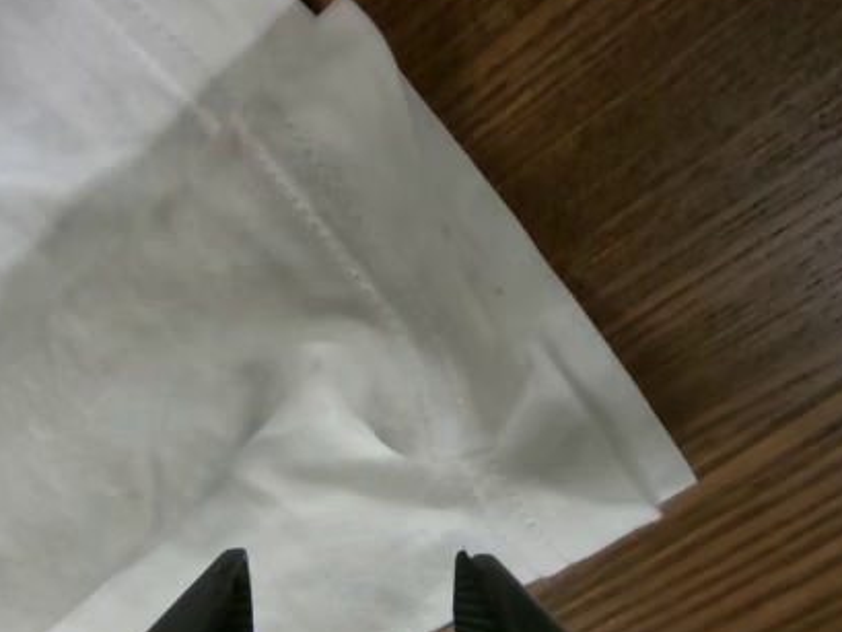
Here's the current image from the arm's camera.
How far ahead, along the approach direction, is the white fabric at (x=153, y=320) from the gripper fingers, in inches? Roughly 1.8 in ahead of the tips.
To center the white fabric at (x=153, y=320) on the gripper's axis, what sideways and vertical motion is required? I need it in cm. Move 4.1 cm to the left and 2.1 cm up.
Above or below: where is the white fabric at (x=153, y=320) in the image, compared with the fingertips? In the image, the white fabric at (x=153, y=320) is above the fingertips.
